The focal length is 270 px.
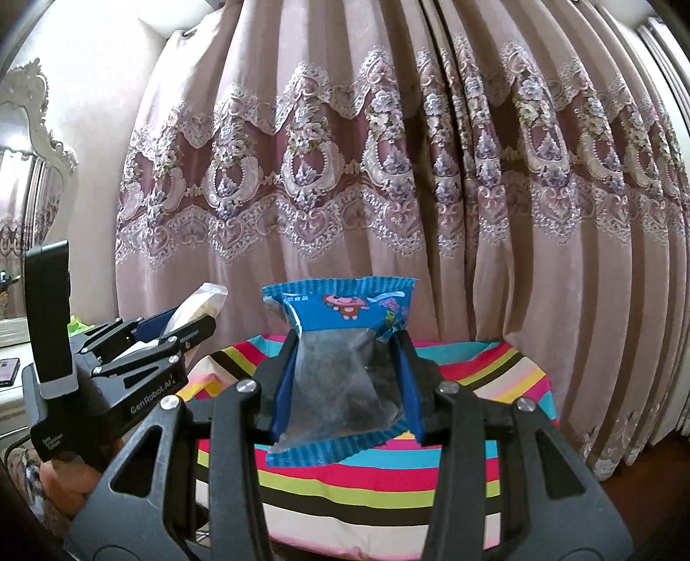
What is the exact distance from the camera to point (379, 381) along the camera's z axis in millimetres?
101

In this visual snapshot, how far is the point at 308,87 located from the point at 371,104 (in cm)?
20.9

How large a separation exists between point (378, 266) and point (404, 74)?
62.1 cm

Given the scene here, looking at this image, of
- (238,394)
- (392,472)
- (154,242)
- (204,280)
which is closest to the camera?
(238,394)

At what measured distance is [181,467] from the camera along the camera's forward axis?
4.5 cm

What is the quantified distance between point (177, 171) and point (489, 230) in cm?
99.0

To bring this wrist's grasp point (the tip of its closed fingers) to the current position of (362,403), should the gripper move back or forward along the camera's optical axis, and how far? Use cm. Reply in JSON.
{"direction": "back", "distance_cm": 3.4}

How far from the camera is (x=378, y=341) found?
108 millimetres

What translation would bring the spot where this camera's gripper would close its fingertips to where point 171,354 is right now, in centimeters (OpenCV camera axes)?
(-11.4, 1.8, 0.5)

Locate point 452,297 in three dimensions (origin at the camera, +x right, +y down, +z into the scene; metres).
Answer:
(0.291, 0.083, 0.708)

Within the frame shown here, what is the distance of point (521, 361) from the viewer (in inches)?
21.38

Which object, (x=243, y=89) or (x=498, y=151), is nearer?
(x=498, y=151)

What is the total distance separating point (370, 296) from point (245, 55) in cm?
107.5

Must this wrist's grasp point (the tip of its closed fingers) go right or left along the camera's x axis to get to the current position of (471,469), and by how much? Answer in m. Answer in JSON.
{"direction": "right", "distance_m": 0.027}

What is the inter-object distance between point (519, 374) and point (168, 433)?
68.2cm

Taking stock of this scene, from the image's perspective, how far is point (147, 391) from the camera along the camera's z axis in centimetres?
9.7

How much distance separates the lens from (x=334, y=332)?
10.6 centimetres

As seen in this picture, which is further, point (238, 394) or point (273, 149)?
point (273, 149)

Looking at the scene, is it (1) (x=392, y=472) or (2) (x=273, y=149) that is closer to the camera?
(1) (x=392, y=472)

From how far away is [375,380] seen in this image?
3.95 inches

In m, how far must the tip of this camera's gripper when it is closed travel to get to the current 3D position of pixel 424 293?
0.63

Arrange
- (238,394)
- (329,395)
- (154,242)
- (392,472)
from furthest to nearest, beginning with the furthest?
(154,242) > (392,472) > (329,395) > (238,394)

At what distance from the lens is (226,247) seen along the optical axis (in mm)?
791

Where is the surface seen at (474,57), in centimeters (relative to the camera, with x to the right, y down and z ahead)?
(36.5, -61.6, 52.4)

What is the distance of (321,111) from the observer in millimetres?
700

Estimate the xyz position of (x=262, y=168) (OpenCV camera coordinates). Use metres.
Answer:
(-0.288, -0.335, 0.807)

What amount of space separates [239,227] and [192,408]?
0.80 meters
